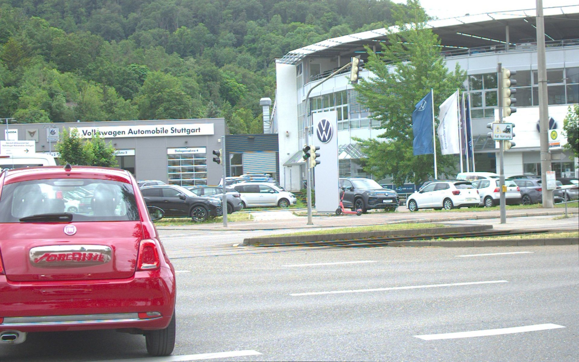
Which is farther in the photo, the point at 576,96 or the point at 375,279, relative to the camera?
the point at 576,96

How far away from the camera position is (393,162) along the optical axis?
68720 millimetres

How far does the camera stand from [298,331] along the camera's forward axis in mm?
9880

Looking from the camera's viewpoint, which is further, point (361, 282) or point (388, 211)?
point (388, 211)

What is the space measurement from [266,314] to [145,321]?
3.31 m

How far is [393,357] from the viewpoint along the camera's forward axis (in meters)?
8.26

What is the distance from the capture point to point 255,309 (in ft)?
36.8

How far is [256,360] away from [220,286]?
4.87 metres

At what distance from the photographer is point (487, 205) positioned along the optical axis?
48.2 metres

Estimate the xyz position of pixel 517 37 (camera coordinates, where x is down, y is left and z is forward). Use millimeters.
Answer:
(-10172, -16902, 75889)

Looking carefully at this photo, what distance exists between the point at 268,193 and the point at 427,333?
53242mm

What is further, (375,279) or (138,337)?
(375,279)

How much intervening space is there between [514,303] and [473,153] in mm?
57336

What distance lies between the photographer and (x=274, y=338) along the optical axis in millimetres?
9348

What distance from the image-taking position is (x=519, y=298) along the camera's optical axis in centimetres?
1169

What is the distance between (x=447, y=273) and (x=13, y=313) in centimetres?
842

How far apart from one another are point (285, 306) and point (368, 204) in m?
35.6

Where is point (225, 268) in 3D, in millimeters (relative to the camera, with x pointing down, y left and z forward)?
(1377, 946, 15615)

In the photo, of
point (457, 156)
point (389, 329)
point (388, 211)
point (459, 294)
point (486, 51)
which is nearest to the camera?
point (389, 329)

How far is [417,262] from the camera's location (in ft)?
53.2

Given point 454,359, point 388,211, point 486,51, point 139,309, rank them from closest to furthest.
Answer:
point 139,309, point 454,359, point 388,211, point 486,51

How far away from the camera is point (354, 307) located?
36.4 ft

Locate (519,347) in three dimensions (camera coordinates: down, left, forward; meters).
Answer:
(1.43, -1.96, 8.75)
